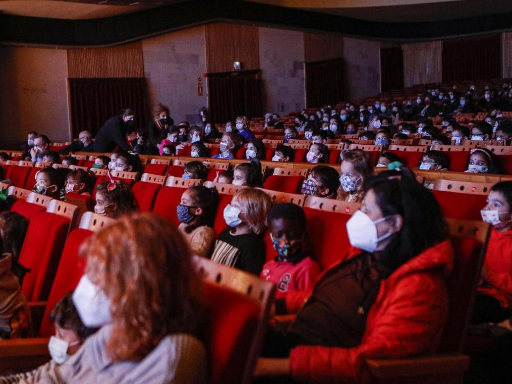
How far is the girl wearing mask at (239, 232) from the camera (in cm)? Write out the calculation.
Endpoints: (258, 188), (235, 268)
Actual span: about 36.0 cm
Span in the image = sqrt((258 - 235)^2 + (268 - 188)^2) = 83 px
Focal length: about 640 px
Distance from the camera = focal length * actual span / span in the image = 640 * 36.0 / 83 = 277.6 cm
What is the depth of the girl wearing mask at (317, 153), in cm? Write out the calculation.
Endpoints: (306, 153), (329, 153)
Actual span: about 20.2 cm
Span in the image = 329 - 306 = 23 px
Distance from the camera = focal length * actual span / span in the image = 640 * 20.2 / 23 = 562.1 cm
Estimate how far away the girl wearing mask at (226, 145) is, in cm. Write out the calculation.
Endpoints: (235, 133), (222, 159)
Actual span: about 30.3 cm
Span in the image = sqrt((235 - 222)^2 + (159 - 133)^2) = 29 px
Distance from the camera = focal length * actual span / span in the image = 640 * 30.3 / 29 = 668.7 cm
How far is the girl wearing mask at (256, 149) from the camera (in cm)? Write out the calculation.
Endpoints: (256, 138), (256, 159)
Actual span: about 20.5 cm
Span in the image = 159 - 138 = 21 px
Distance from the camera = focal length * actual span / span in the image = 640 * 20.5 / 21 = 624.8 cm
